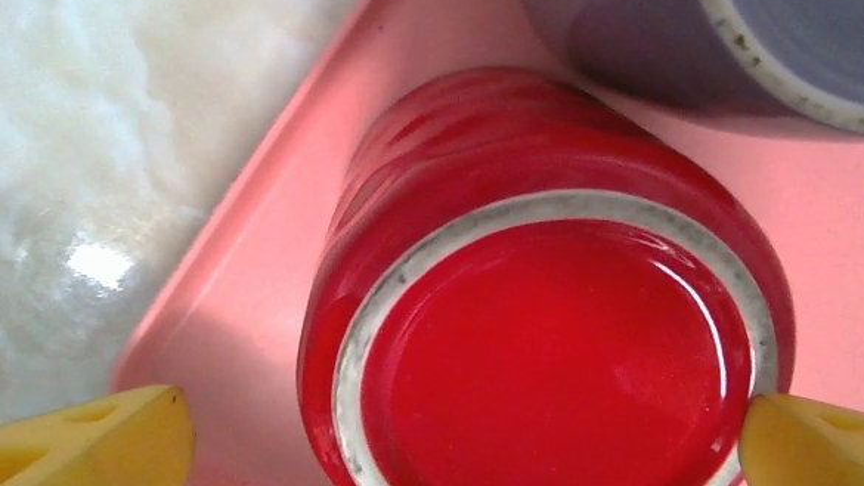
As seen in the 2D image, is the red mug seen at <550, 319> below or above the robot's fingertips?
above
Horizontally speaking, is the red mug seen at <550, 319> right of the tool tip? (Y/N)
Y
